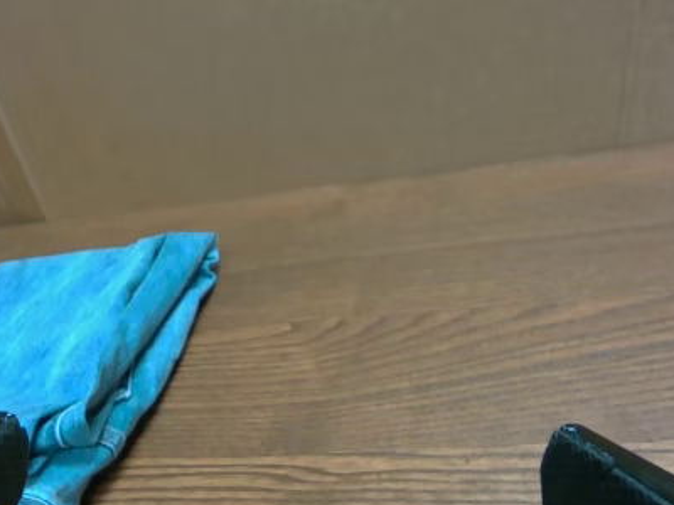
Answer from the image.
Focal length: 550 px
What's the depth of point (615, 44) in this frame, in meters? Around 0.54m.
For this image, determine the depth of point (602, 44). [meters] Around 0.54m.
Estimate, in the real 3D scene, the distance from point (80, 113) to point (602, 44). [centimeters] Around 55cm.
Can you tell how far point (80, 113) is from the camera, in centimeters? Around 59cm.
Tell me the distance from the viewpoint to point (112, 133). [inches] Around 24in.
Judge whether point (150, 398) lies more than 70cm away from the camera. No.
